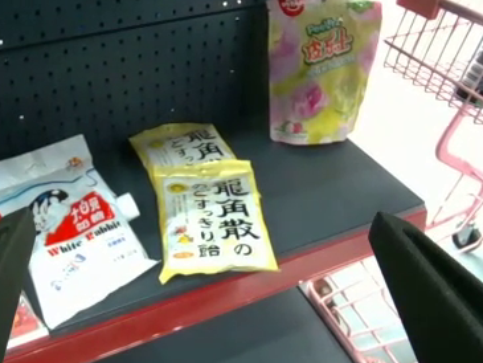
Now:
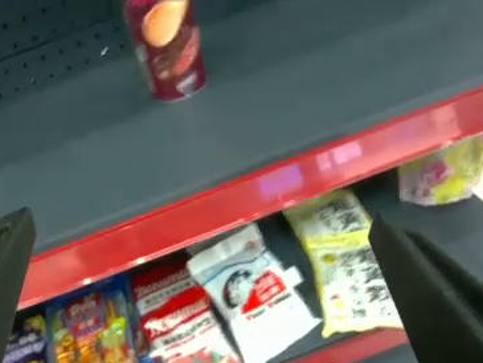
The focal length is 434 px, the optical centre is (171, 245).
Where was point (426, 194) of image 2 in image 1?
[298, 130]
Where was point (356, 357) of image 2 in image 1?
[203, 315]
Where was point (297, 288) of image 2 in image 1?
[131, 222]
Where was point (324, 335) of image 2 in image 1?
[162, 281]
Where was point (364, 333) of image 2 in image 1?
[215, 278]
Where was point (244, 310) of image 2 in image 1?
[49, 241]
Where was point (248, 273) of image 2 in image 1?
[64, 195]
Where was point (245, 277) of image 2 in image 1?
[59, 199]
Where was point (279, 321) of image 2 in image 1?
[100, 259]
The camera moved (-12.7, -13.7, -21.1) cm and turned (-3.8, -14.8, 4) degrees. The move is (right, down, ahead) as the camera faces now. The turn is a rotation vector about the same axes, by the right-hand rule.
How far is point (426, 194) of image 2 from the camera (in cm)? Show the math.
Match in image 1: (298, 130)
Lens distortion: small
With the camera's turn undone = (298, 130) rotated by (3.8, 14.8, -4) degrees = (426, 68)
Parallax in y = 68 - 194 = -126 px
Pixels from centre = 68 - 245 = -177 px
Depth = (focal length · move down - pixels from centre · move ahead) / parallax = (434 · (-13.7) - (-177) · (-21.1)) / (-126) = (-5945.8 - 3734.7) / (-126) = -9680.5 / (-126) = 76.8 cm
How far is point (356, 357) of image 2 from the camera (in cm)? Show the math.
Match in image 1: (203, 315)
Lens distortion: small
With the camera's turn undone = (203, 315) rotated by (3.8, 14.8, -4) degrees = (324, 282)
Parallax in y = 282 - 357 = -75 px
Pixels from centre = 282 - 245 = 37 px
Depth = (focal length · move down - pixels from centre · move ahead) / parallax = (434 · (-13.7) - 37 · (-21.1)) / (-75) = (-5945.8 - (-780.7)) / (-75) = -5165.1 / (-75) = 68.9 cm
